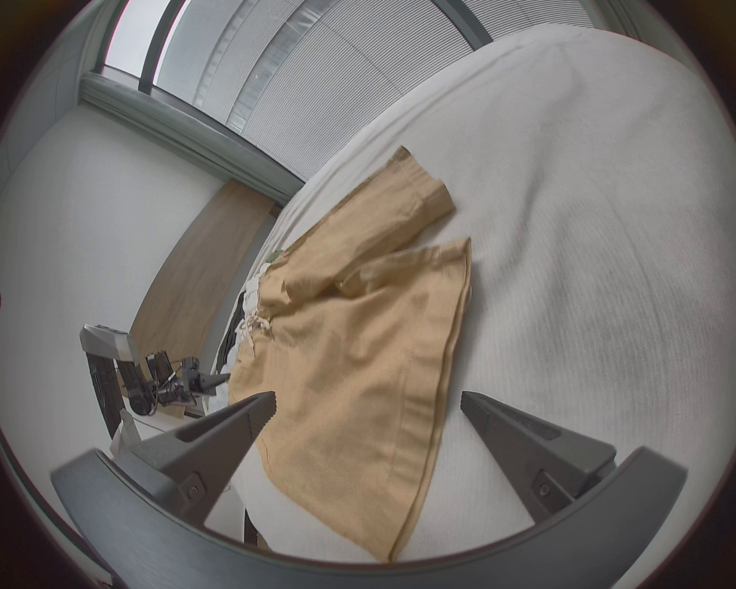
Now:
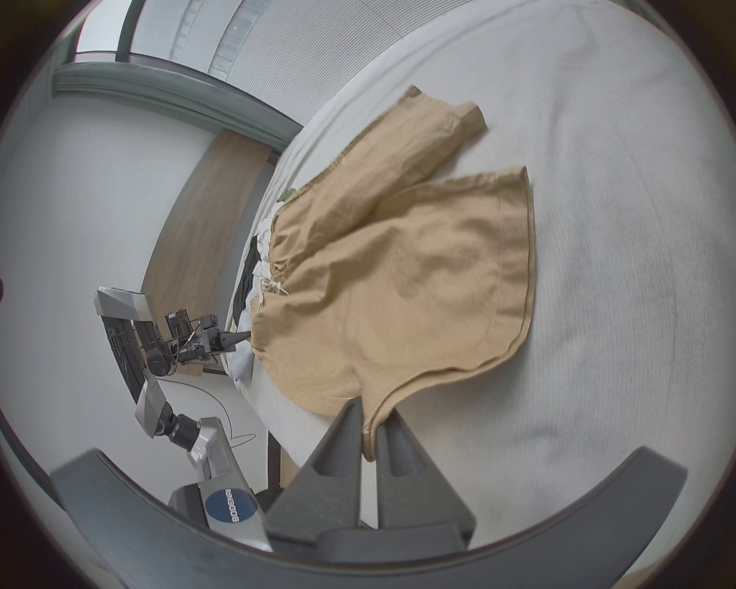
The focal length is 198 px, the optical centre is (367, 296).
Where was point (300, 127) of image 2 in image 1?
[303, 184]
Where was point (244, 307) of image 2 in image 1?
[226, 359]
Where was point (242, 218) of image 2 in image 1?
[239, 267]
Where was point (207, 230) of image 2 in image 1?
[204, 275]
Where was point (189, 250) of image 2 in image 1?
[184, 293]
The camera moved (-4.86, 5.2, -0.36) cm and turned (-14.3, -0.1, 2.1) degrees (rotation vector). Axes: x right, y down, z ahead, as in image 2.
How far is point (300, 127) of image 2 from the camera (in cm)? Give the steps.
Match in image 1: (303, 184)
Lens distortion: too large to triangulate
Depth ≈ 101.0 cm
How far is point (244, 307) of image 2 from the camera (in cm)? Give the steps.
Match in image 1: (226, 359)
Lens distortion: too large to triangulate
Depth ≈ 57.0 cm
